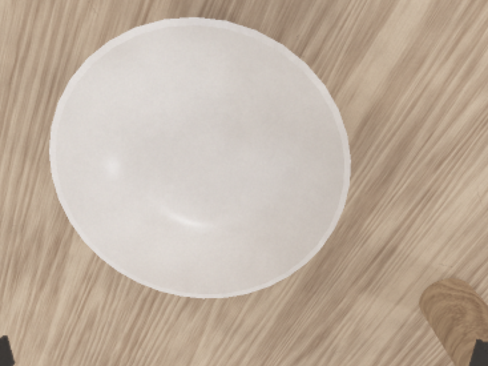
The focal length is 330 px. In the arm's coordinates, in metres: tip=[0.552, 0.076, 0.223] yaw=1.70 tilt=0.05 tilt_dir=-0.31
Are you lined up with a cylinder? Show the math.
Cylinder: at (466, 325)
Where the gripper would land: (248, 163)
Gap right in the picture ≈ 0.126 m
Gap up in the picture ≈ -0.084 m
Picture right, in the arm's axes = (cos(yaw), sin(yaw)) = (cos(1.70), sin(1.70)) = (-0.129, 0.992)
Picture up, in the arm's axes = (-sin(yaw), cos(yaw)) = (-0.992, -0.129)
Move = gap right × picture right + gap up × picture up = 0.126 × (-0.129, 0.992) + (-0.084) × (-0.992, -0.129) = (0.067, 0.136) m
Goal = tip + move = (0.552, 0.076) + (0.067, 0.136) = (0.619, 0.212) m
Distance to move = √(0.067² + 0.136²) = 0.152 m
Lined up (within 0.02 m)? 0.152 ≥ 0.02, so no
